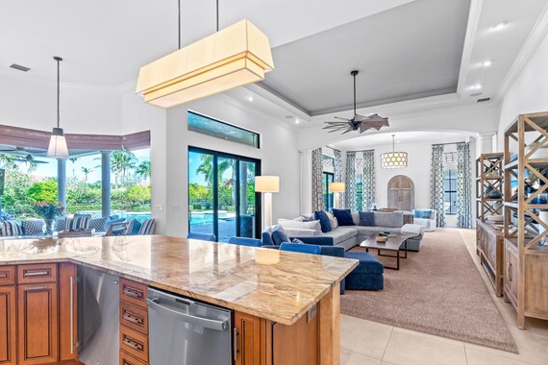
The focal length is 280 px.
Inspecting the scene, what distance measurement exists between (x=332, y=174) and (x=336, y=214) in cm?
459

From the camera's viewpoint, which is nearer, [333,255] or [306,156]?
[333,255]

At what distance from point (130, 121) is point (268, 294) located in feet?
16.7

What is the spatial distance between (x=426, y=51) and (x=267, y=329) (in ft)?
15.7

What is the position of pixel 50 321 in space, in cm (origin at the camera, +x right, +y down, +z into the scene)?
(-168, 104, 208)

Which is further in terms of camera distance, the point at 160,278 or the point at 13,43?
the point at 13,43

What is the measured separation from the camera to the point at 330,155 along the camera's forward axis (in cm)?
1153

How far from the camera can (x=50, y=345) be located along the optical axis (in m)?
2.08

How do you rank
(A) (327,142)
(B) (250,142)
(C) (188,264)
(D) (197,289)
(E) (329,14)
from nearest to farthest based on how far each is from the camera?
(D) (197,289), (C) (188,264), (E) (329,14), (B) (250,142), (A) (327,142)

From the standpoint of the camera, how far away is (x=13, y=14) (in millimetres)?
3147

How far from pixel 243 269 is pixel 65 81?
17.4 feet

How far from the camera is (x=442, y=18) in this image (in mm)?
3588

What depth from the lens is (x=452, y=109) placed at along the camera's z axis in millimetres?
6569

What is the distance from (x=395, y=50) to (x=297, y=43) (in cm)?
152

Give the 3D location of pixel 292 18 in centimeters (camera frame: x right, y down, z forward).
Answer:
(20, -176, 308)

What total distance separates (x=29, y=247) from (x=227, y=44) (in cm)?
250

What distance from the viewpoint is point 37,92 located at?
4860mm

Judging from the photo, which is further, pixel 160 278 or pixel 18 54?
pixel 18 54

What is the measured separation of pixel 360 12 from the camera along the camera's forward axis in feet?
9.78

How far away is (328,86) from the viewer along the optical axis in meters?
5.88

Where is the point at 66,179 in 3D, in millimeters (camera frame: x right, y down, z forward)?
(-3878, -59, 5244)

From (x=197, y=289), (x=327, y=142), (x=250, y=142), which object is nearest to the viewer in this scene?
(x=197, y=289)

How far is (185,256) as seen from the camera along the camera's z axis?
7.14ft
